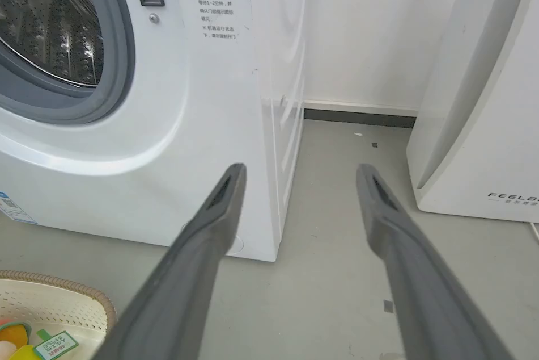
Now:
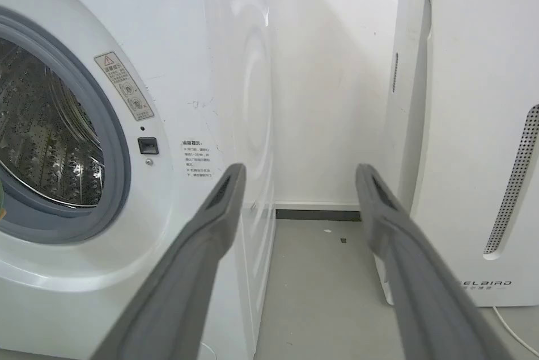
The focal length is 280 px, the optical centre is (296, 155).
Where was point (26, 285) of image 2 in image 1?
[45, 167]
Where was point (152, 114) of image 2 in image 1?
out of view
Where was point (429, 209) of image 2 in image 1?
[497, 112]
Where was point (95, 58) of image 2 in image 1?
out of view
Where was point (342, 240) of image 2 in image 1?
[373, 144]
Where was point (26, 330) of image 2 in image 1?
[57, 210]
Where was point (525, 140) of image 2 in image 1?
out of view
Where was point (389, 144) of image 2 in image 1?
[457, 28]
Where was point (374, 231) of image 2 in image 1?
on the gripper
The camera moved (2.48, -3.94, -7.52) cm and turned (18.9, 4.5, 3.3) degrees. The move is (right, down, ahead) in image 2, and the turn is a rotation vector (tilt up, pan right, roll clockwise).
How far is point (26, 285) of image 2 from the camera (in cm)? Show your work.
In image 1: (45, 167)
Lens distortion: too large to triangulate
Depth ≈ 43.9 cm
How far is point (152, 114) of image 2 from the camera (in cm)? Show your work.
In image 1: out of view, so can't triangulate
Depth ≈ 33.1 cm
